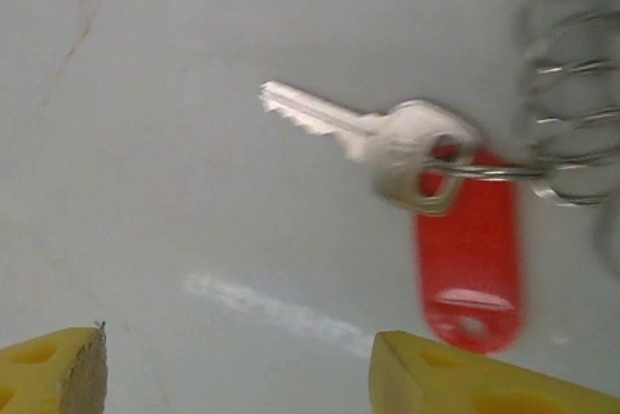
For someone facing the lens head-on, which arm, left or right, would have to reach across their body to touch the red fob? Right.
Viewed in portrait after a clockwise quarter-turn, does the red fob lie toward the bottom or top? Bottom.
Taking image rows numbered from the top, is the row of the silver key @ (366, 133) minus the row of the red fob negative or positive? Negative.
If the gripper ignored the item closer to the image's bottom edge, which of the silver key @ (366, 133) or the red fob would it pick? The silver key.
